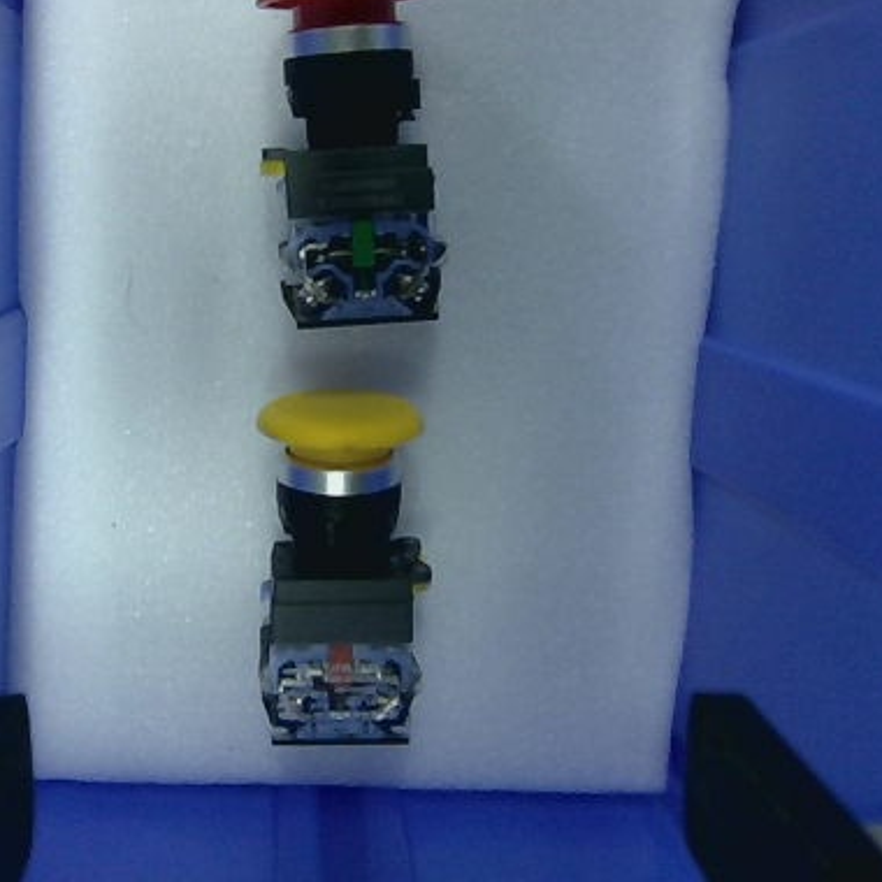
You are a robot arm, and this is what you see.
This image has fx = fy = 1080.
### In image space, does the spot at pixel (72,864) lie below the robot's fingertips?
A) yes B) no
A

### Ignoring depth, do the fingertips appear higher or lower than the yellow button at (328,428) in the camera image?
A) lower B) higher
A

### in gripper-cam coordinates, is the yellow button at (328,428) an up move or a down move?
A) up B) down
A

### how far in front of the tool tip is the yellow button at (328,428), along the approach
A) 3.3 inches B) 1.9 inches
A

